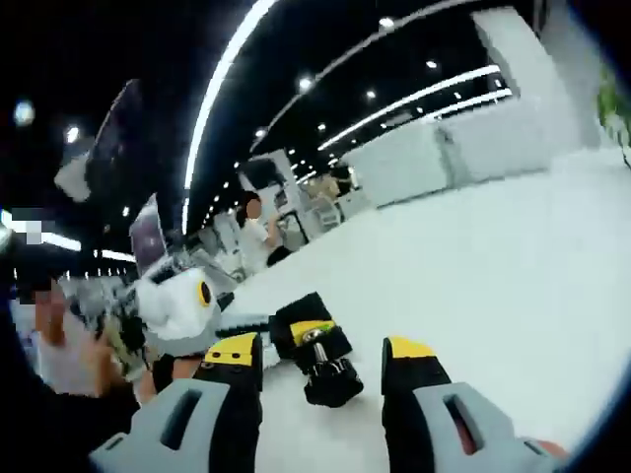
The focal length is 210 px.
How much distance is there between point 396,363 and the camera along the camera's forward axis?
7.4 centimetres

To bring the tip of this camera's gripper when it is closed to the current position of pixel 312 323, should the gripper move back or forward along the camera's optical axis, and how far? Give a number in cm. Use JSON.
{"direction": "forward", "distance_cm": 6.5}

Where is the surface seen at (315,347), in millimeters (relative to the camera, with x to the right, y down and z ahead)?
(-8, 87, 148)

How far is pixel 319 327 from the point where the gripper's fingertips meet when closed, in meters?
0.07

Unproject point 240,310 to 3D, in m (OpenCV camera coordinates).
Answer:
(-0.180, 0.157, 0.397)

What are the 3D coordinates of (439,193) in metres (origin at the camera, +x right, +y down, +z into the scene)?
(0.409, -0.155, 0.650)

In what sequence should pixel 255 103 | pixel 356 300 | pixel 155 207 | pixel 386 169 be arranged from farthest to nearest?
1. pixel 255 103
2. pixel 386 169
3. pixel 155 207
4. pixel 356 300

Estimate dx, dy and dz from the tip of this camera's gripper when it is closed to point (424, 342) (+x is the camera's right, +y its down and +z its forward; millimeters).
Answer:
(69, 29, 10)

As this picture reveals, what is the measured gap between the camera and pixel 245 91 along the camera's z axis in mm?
2478

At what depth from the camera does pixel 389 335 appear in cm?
16.6

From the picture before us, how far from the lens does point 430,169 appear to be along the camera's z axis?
65.3cm

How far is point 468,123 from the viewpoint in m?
0.46

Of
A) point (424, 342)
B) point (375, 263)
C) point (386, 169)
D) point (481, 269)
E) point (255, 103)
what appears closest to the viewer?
point (424, 342)

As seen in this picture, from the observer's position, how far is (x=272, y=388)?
6.02 inches

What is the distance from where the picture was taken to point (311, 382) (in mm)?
100

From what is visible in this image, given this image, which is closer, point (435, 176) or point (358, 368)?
point (358, 368)

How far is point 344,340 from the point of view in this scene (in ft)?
0.52

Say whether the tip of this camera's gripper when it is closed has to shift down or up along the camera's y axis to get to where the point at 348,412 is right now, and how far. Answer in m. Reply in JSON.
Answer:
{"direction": "down", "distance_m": 0.065}

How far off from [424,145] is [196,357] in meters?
0.79

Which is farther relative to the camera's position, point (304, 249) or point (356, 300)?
point (304, 249)

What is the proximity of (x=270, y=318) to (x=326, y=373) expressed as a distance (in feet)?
0.40

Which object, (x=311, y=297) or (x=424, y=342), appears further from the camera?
(x=311, y=297)

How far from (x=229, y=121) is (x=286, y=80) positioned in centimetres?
127.5

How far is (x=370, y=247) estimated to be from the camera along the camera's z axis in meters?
0.43

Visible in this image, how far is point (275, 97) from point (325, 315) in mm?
3802

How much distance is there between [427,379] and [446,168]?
0.79 meters

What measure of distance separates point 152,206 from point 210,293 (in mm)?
671
